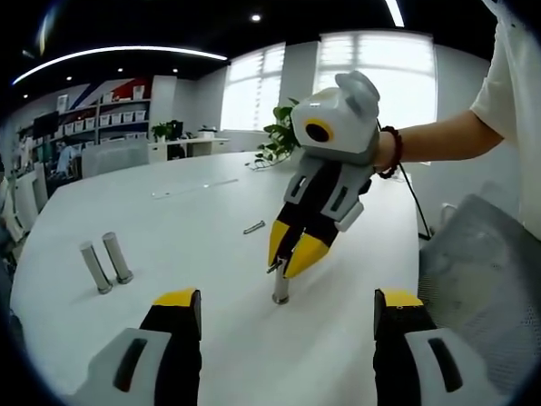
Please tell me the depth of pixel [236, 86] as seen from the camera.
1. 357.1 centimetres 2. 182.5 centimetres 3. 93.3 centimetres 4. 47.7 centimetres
1. 357.1 centimetres
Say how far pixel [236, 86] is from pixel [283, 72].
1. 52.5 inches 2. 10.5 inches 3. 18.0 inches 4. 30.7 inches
1. 52.5 inches
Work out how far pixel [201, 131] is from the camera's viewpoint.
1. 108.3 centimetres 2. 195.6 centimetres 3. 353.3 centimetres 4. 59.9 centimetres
3. 353.3 centimetres
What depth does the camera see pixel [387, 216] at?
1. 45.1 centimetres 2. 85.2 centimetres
1. 45.1 centimetres
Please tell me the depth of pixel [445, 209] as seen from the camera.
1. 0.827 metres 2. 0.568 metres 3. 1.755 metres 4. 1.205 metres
4. 1.205 metres
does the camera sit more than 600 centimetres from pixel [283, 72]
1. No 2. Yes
1. No
